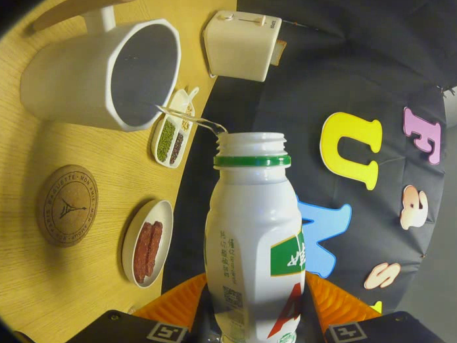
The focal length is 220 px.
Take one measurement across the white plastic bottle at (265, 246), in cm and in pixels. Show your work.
Real size ≈ 4.9 cm
Edges: (204, 246), (304, 246)
Size in pixels = 304 - 204 = 100 px
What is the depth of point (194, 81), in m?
0.504
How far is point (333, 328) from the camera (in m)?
0.067
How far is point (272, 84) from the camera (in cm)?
79.7
